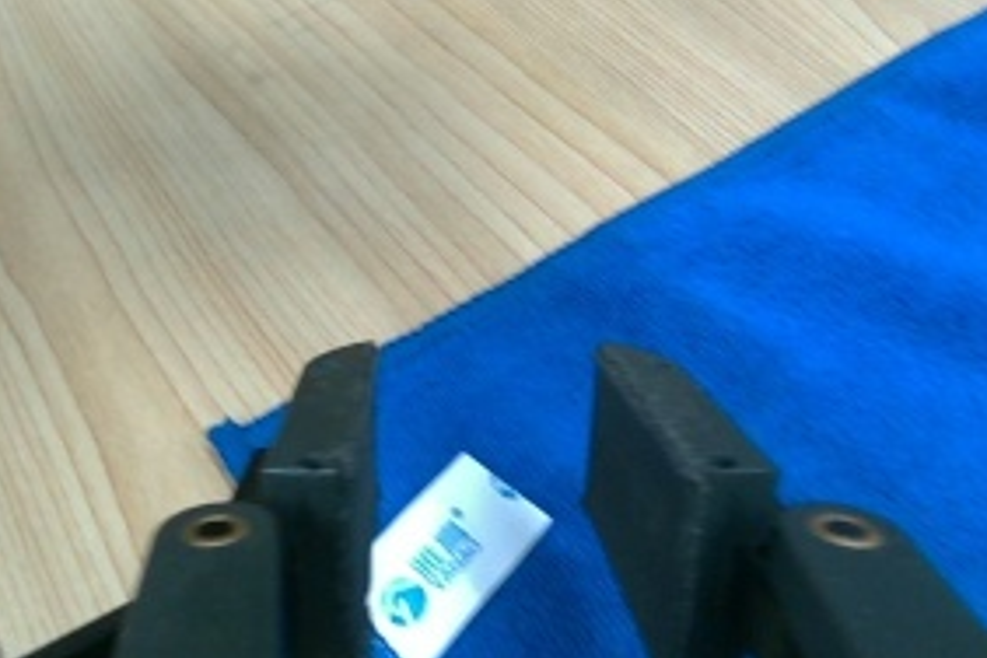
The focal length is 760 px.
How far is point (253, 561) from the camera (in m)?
0.064
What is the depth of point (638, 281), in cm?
16.7
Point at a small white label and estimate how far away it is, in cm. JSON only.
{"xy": [456, 540], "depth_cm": 13.5}
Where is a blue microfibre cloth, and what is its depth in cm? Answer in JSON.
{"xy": [894, 278], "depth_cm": 16.3}
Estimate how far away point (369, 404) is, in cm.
8.7
